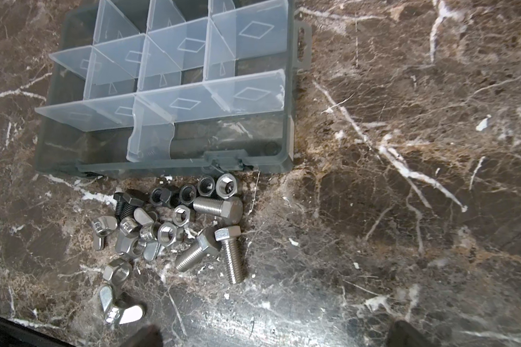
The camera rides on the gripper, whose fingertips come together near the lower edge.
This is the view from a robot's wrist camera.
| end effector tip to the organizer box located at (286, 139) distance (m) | 0.134 |
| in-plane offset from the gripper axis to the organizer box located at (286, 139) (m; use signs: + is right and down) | 0.011, -0.044 |
